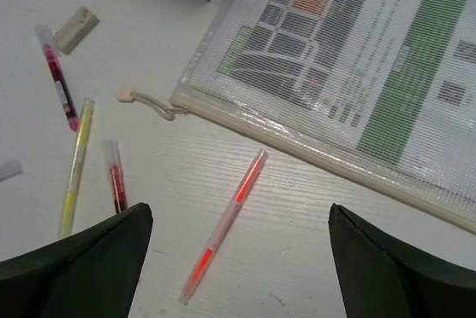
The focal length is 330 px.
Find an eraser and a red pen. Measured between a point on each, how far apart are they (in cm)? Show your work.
Eraser: at (84, 20), depth ~ 36.9 cm
Red pen: at (44, 36), depth ~ 38.4 cm
Gap in the image plane ~ 5.6 cm
Depth gap = 38.4 - 36.9 = 1.5 cm
Distance = sqrt(gap in the image plane**2 + depth gap**2) = sqrt(5.6**2 + 1.5**2) = 5.8 cm
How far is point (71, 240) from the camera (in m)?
0.099
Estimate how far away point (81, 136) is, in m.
0.340
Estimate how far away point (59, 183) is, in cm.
33.6
